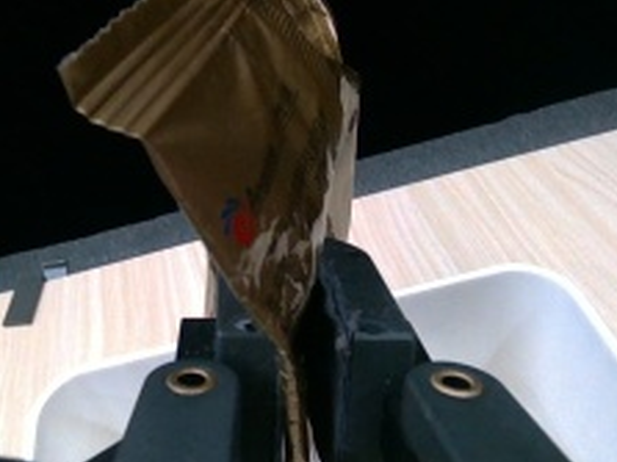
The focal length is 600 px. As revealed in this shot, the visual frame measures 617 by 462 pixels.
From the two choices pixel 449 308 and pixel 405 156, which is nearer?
pixel 449 308

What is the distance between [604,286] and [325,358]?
0.34 m

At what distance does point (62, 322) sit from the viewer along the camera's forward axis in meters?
0.40

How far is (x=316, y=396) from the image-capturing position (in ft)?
0.28

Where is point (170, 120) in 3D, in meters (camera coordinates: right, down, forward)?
(-0.014, -0.011, 0.060)

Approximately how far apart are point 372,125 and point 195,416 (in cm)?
112.5

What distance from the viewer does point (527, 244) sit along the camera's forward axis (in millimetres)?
407

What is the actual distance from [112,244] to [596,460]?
1077mm

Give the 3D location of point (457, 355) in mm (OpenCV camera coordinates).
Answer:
(72, 61, 306)

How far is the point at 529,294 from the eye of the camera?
0.28 m

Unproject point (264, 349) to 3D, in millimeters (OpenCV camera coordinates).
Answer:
(-6, 15, 77)

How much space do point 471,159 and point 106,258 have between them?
2.446 ft

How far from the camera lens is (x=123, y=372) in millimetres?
259

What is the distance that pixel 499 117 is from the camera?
122.5 cm

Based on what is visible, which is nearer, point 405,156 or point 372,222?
point 372,222

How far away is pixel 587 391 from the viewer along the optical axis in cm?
26.4

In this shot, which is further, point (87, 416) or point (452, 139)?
point (452, 139)

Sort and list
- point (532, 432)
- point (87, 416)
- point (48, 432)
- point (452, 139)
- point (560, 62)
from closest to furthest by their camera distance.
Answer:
1. point (532, 432)
2. point (48, 432)
3. point (87, 416)
4. point (560, 62)
5. point (452, 139)

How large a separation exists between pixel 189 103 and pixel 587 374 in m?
0.25

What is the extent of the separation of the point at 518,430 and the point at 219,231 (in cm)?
3.8

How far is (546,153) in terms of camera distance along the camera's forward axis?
1.540 feet

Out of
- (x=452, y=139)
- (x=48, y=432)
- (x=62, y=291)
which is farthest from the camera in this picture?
(x=452, y=139)

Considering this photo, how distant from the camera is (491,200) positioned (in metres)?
0.44
